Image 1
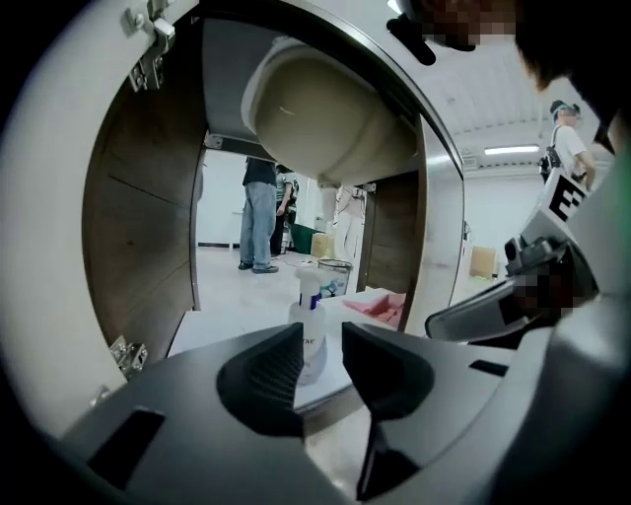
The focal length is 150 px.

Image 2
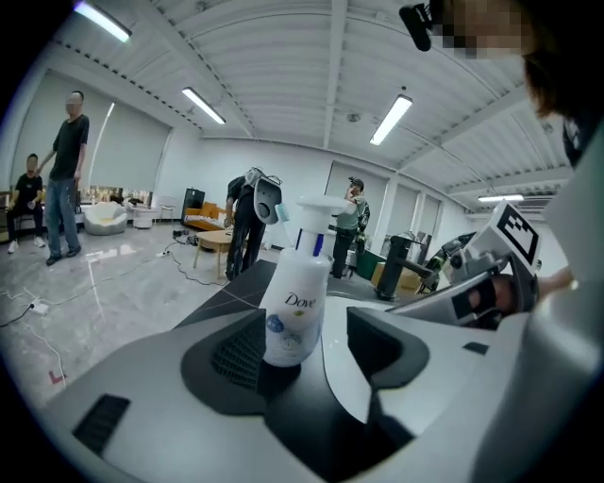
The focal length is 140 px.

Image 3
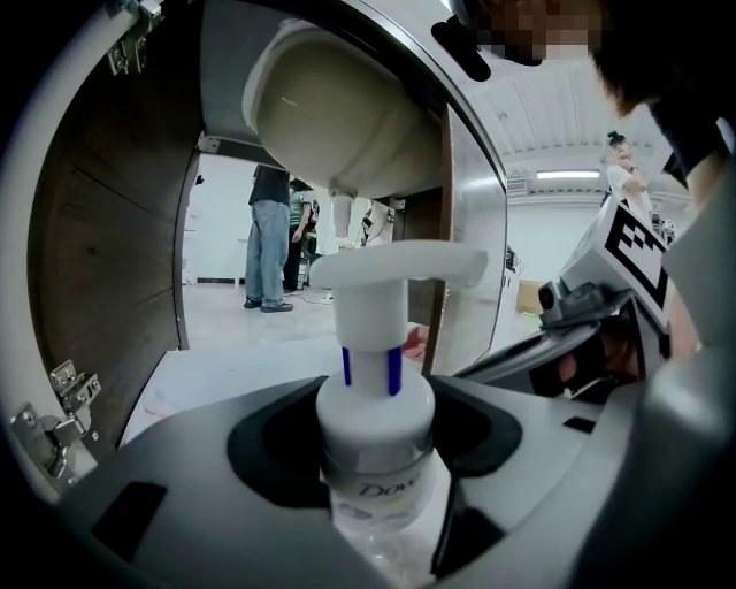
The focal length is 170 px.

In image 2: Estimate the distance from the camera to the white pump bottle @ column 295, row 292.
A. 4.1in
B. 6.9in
A
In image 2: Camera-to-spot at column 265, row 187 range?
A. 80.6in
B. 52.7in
B
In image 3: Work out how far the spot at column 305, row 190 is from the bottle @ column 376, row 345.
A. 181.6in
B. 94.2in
B
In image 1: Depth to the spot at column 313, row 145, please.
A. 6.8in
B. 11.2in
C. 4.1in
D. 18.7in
B
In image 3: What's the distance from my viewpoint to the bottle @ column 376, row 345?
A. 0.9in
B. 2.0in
B
